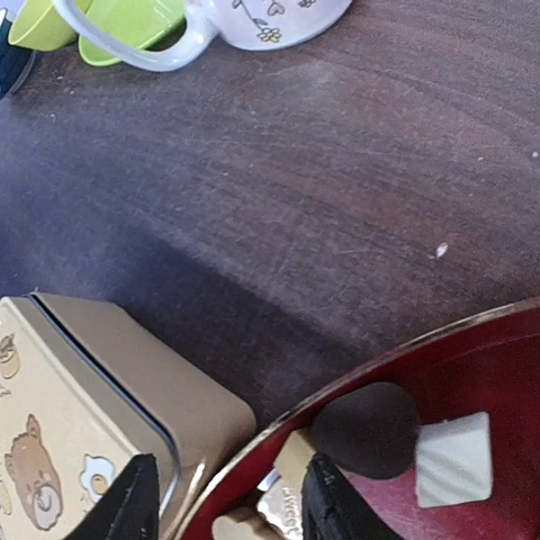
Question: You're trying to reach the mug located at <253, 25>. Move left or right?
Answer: Right, no doubt.

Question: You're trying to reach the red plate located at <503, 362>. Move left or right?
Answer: Right, no doubt.

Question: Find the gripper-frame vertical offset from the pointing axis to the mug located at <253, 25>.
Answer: Move 5.0 inches up.

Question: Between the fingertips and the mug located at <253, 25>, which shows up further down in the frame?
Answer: In the frame, the fingertips appear further down.

